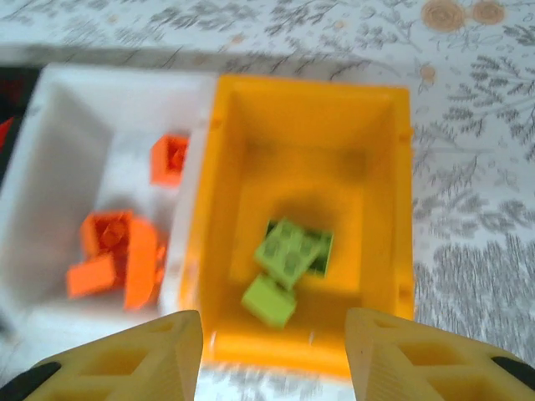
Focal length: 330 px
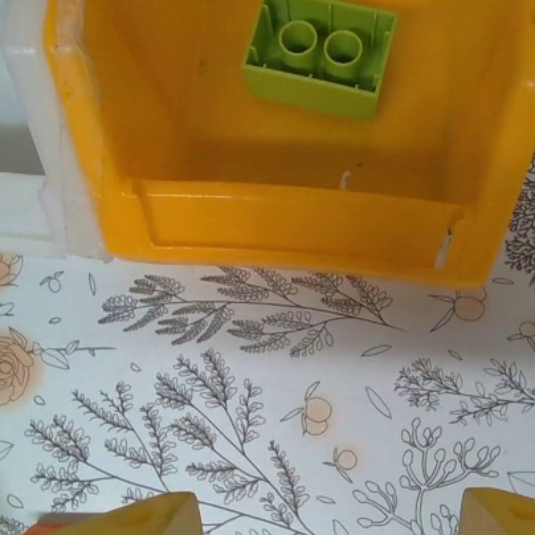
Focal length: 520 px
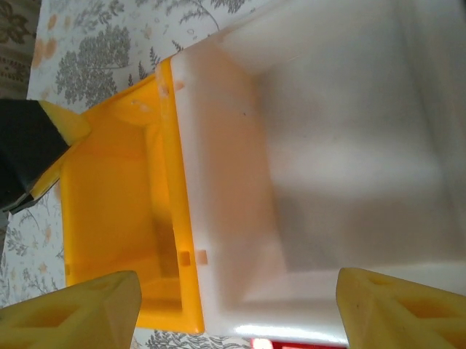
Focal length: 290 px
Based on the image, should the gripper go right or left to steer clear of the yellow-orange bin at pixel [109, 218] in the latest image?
right

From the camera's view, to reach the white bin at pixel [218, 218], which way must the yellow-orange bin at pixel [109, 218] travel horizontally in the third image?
right

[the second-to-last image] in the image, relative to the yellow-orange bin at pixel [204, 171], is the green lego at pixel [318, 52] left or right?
right

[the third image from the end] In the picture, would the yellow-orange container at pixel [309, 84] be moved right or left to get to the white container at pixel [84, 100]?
left

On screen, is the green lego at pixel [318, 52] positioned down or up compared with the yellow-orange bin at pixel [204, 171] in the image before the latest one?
up

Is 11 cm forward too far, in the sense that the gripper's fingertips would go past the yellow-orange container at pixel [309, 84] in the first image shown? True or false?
False

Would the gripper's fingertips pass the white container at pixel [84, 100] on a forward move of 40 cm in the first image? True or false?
True

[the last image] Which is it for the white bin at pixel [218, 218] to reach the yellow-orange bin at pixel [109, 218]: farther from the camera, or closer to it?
farther

